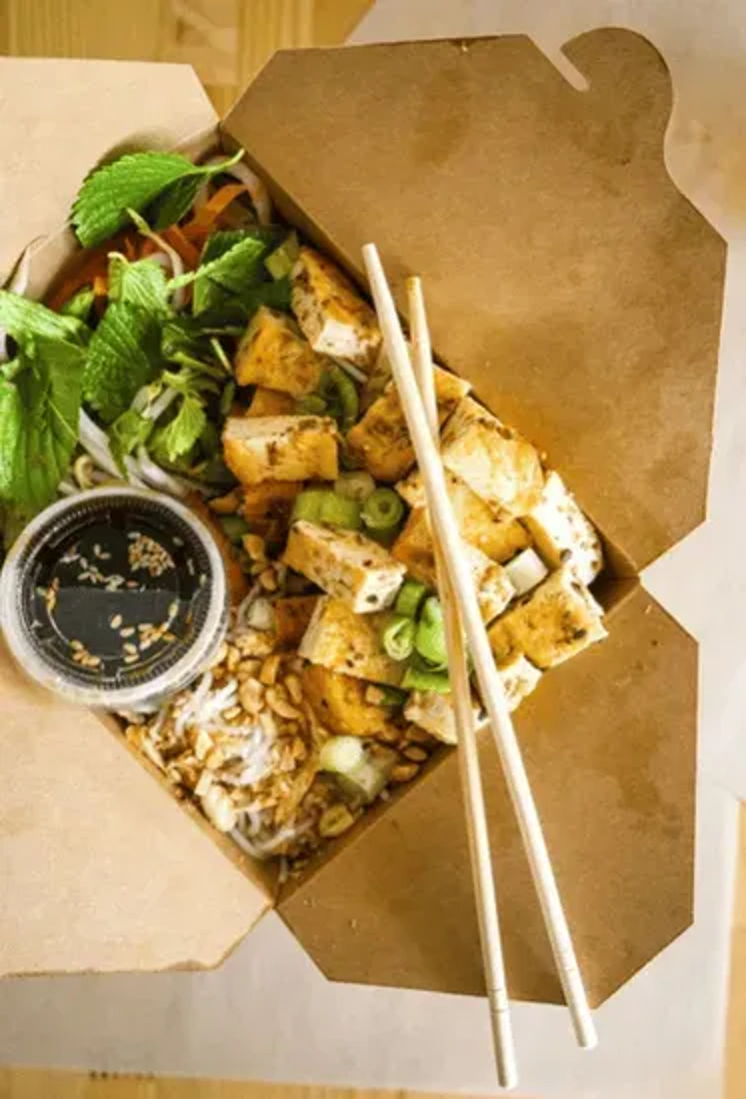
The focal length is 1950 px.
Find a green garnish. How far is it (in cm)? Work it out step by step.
Position in the image: (137, 192)
Edges: (71, 218), (241, 152)
Size in the image = √((241 − 71)² + (218 − 152)²) = 182 px
Real size ≈ 5.2 cm
Depth = focal length × real size / size in the image = 1950 × 5.2 / 182 = 55.7 cm
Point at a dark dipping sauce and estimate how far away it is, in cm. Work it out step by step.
Position in the image: (115, 592)
Edges: (49, 670), (177, 514)
Size in the image = √((177 − 49)² + (670 − 514)²) = 202 px
Real size ≈ 5.7 cm
Depth = focal length × real size / size in the image = 1950 × 5.7 / 202 = 55.0 cm
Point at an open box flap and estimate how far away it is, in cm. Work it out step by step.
Position in the image: (525, 242)
Edges: (361, 50), (705, 506)
Size in the image = √((705 − 361)² + (506 − 50)²) = 571 px
Real size ≈ 16.1 cm
Depth = focal length × real size / size in the image = 1950 × 16.1 / 571 = 55.0 cm
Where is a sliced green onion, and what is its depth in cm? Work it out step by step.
Position in the image: (431, 632)
Edges: (431, 596), (437, 664)
Size in the image = √((437 − 431)² + (664 − 596)²) = 68 px
Real size ≈ 1.9 cm
Depth = focal length × real size / size in the image = 1950 × 1.9 / 68 = 54.5 cm
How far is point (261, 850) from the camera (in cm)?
56.9
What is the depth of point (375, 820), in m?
0.547
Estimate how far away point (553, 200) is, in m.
0.546
